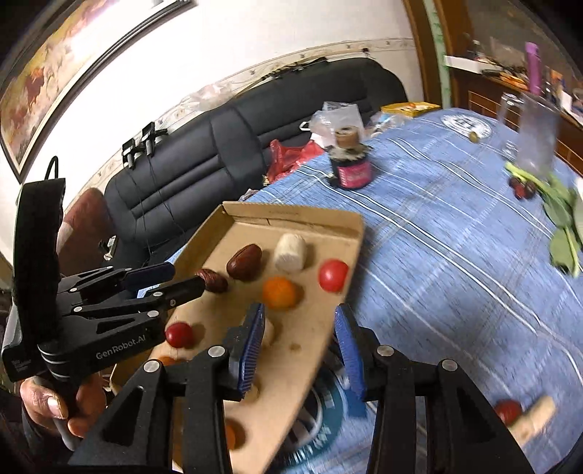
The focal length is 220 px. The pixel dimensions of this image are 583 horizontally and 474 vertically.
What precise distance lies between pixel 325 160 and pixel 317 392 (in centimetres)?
34.4

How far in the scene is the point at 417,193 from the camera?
0.876 feet

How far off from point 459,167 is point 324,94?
906 mm

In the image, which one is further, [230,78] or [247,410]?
[230,78]

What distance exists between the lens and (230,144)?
3.095 ft

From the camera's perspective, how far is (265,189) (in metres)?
0.375

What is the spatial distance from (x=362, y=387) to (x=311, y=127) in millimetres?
810

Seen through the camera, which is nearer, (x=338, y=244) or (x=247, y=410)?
(x=247, y=410)

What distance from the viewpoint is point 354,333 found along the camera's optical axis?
0.091 m

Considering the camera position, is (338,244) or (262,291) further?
(338,244)

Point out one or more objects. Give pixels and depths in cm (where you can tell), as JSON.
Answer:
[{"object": "shallow cardboard tray", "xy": [292, 214], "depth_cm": 26.7}, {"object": "beige chunk", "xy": [535, 419]}, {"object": "tomato", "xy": [508, 410]}]

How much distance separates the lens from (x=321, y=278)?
0.689 ft

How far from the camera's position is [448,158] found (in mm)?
286

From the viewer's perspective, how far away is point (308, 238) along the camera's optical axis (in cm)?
27.0

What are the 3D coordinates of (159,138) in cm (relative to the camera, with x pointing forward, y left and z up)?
(95.5, 76.7, 62.4)

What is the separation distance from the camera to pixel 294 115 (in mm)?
927

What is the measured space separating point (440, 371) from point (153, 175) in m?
1.252

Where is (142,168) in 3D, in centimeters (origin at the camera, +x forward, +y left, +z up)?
(90.8, 81.2, 43.0)
